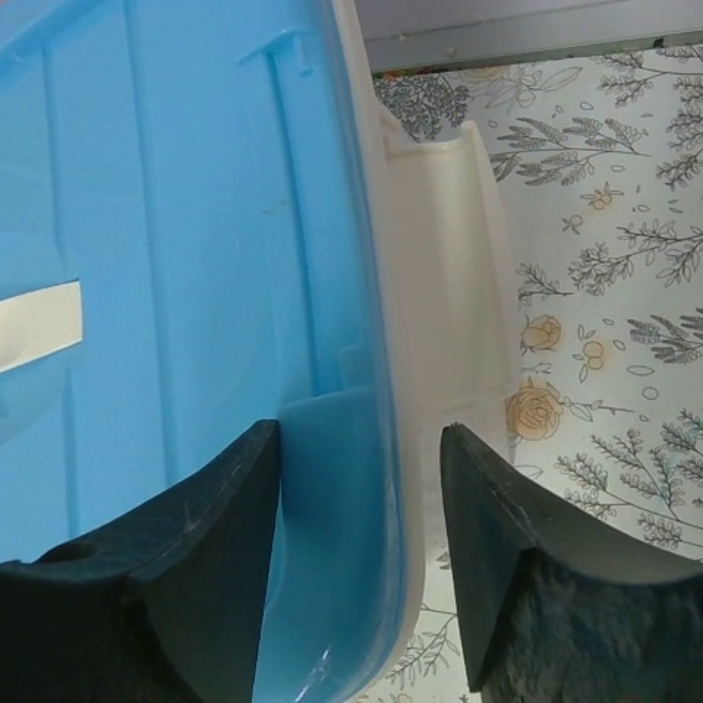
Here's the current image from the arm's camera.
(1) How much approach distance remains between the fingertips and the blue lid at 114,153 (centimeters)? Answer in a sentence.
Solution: Depth-wise, along the approach, the blue lid at 114,153 lies in front of the fingers by 8.8 centimeters.
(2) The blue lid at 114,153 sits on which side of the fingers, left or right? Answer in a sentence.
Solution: The side of the gripper that the blue lid at 114,153 is on is the left.
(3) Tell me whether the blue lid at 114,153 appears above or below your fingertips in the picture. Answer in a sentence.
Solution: The blue lid at 114,153 appears above the fingertips in the picture.
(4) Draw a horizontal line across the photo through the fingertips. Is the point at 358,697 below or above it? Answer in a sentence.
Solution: The point at 358,697 appears below the fingertips in the photo.
